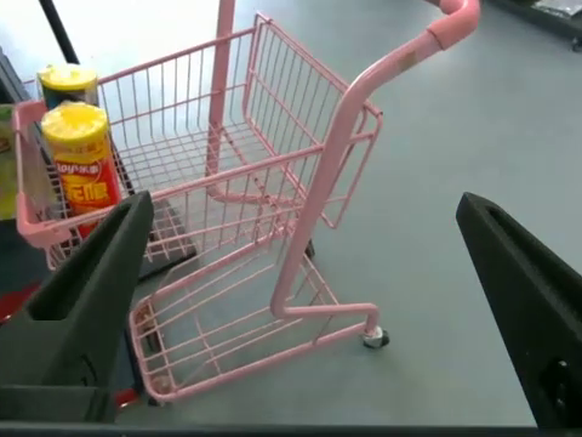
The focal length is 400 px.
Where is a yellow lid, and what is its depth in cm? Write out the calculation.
Location: (75, 120)
Edges: (41, 122), (107, 122)
Size in the image = 107 - 41 = 66 px
Actual size: about 6.8 cm
Depth = focal length * actual size / size in the image = 400 * 6.8 / 66 = 41.2 cm
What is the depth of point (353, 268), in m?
1.302
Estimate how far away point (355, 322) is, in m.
1.151
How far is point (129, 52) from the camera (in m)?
2.303
